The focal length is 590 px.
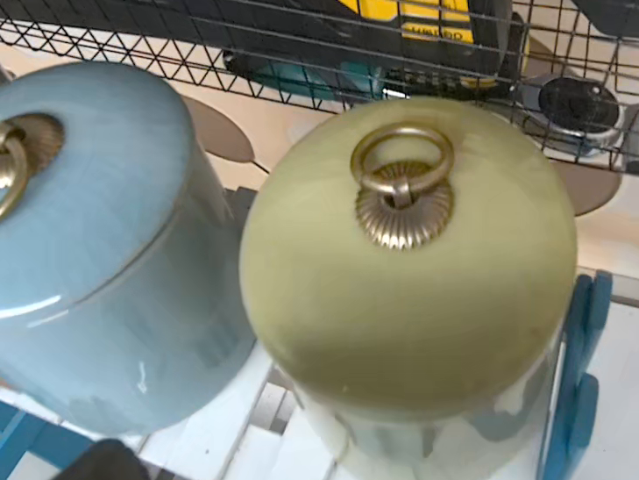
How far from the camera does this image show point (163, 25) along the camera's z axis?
0.219 m

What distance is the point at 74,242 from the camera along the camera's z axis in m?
0.153

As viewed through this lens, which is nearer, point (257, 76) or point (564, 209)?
point (564, 209)

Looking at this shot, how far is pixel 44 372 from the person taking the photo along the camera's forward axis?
173 millimetres

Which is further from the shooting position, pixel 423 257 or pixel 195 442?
pixel 195 442

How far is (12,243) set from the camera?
15.4 cm

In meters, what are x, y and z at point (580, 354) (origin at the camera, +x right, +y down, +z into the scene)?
(0.090, 0.036, 0.197)

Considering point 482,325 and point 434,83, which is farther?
point 434,83

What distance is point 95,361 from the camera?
6.82 inches

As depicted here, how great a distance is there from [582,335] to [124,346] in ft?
0.473

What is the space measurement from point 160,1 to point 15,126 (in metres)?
0.071

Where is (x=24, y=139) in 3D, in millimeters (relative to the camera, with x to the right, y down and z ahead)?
(-73, -25, 162)

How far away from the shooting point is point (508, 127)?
0.143 meters

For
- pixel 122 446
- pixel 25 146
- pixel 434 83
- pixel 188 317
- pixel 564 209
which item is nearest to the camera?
pixel 122 446

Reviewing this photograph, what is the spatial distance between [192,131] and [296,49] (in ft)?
0.174

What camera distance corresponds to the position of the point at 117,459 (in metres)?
0.107

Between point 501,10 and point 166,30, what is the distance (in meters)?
0.126

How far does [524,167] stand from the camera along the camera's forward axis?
13.4 centimetres

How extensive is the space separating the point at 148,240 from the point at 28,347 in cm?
3.6

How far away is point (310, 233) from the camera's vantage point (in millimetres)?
138

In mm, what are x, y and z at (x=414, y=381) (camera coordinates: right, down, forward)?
(20, 25, 122)

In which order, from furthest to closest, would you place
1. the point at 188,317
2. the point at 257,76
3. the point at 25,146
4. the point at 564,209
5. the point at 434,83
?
1. the point at 257,76
2. the point at 434,83
3. the point at 188,317
4. the point at 25,146
5. the point at 564,209

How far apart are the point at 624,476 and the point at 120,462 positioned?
43.2 centimetres
